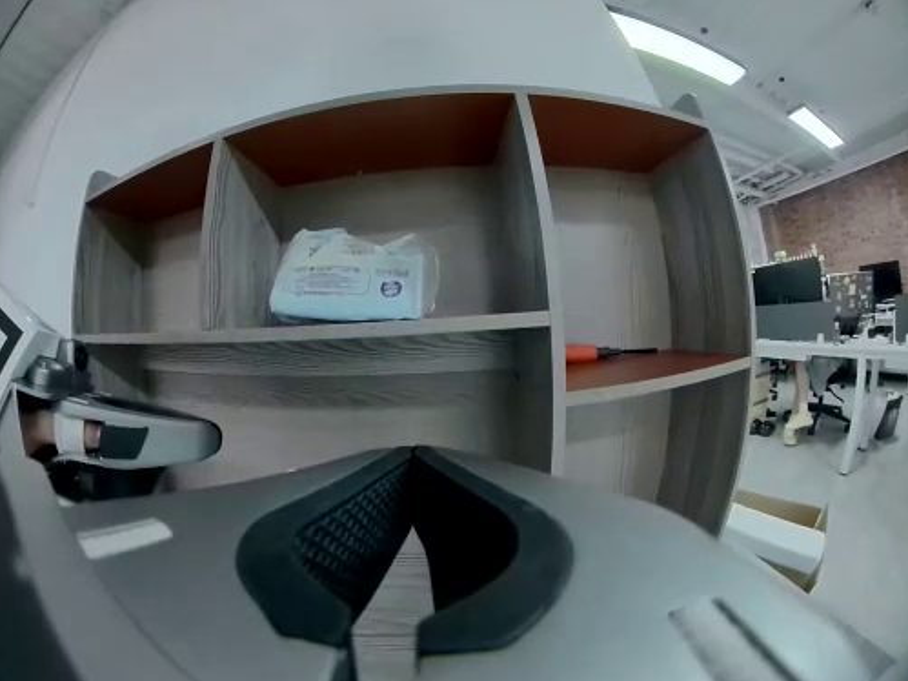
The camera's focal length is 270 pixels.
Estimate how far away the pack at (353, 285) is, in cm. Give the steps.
Physical size ≈ 7.3 cm
Edges: (353, 235), (353, 321)
Size in the image = 321 - 235 = 86 px
Depth = focal length · physical size / size in the image = 270 · 7.3 / 86 = 22.9 cm
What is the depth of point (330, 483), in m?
0.070
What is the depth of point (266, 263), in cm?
31.8
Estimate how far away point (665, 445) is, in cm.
31.2
